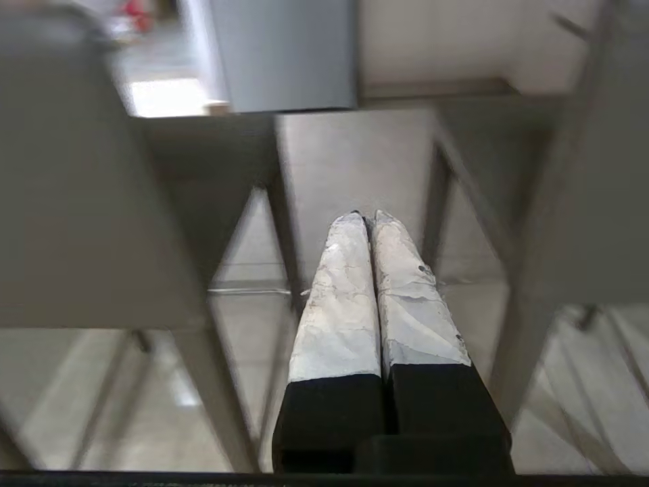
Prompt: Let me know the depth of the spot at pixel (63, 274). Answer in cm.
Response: 35.9 centimeters.

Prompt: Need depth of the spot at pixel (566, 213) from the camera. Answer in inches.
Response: 12.9 inches.

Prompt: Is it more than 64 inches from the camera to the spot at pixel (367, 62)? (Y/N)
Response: Y.

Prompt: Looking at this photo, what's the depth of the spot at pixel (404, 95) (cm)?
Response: 220.2 centimeters.

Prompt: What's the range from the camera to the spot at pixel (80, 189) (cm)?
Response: 30.6 centimeters.

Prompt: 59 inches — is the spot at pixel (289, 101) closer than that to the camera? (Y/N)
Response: N.

